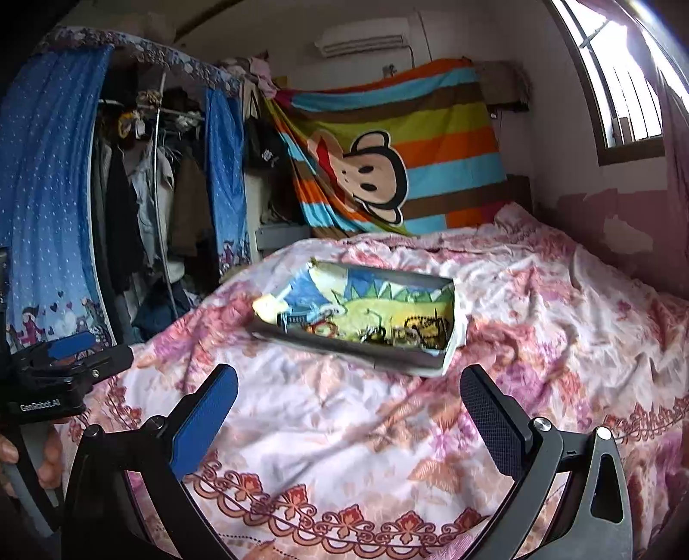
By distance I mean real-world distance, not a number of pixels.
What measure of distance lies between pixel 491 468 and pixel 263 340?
1.297 ft

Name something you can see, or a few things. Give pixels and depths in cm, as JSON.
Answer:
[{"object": "jewelry", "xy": [405, 329], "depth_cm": 40.0}]

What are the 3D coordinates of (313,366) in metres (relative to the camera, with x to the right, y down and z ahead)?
(-0.047, 0.111, 0.372)

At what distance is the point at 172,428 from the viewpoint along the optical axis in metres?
0.060

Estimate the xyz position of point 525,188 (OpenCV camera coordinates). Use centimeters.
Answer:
(131.3, -74.8, 151.1)

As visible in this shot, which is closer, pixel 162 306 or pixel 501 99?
pixel 162 306

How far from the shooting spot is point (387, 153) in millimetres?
1588

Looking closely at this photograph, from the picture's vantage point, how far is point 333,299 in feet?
1.849

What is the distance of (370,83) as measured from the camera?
1.444m

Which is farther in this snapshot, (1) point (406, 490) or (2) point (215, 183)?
(2) point (215, 183)

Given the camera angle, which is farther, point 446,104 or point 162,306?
point 446,104

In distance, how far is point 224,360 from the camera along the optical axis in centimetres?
37.9

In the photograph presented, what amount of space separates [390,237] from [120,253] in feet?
4.306

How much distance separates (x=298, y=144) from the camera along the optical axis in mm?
1502

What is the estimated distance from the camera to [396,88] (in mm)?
1444

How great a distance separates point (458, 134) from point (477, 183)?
37.6 centimetres

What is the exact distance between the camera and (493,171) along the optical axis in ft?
4.840

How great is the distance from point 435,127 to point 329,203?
3.088 feet
